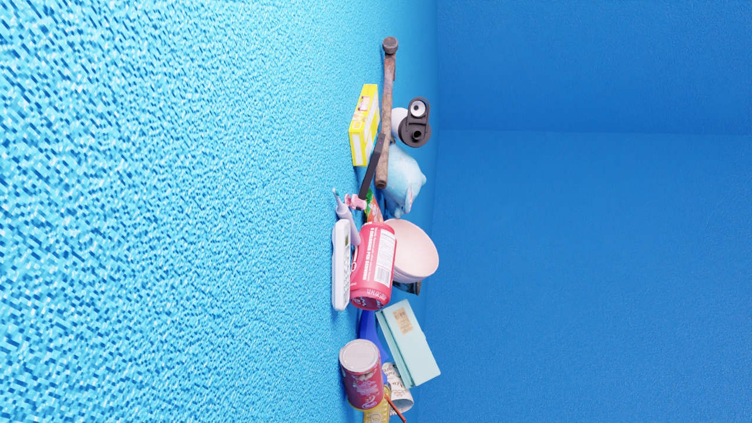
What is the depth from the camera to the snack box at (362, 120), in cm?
94.0
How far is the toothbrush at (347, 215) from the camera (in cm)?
83.1
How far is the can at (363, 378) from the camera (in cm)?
90.6
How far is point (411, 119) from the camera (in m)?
1.10
